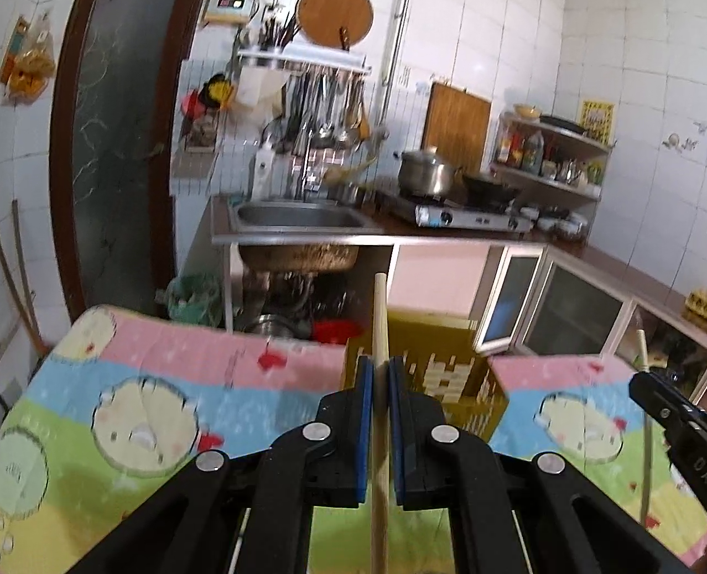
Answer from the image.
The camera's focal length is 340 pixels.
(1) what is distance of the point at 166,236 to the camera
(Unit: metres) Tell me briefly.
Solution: The point at 166,236 lies at roughly 1.386 m from the camera.
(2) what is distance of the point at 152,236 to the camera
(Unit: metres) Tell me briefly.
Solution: The point at 152,236 lies at roughly 1.356 m from the camera.
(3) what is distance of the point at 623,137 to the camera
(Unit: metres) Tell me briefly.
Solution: The point at 623,137 lies at roughly 1.448 m from the camera.
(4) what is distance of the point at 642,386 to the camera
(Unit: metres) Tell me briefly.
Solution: The point at 642,386 lies at roughly 0.141 m from the camera.
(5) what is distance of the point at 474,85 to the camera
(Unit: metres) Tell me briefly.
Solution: The point at 474,85 lies at roughly 1.610 m from the camera.
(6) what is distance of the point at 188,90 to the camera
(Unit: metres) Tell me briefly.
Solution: The point at 188,90 lies at roughly 1.131 m from the camera.
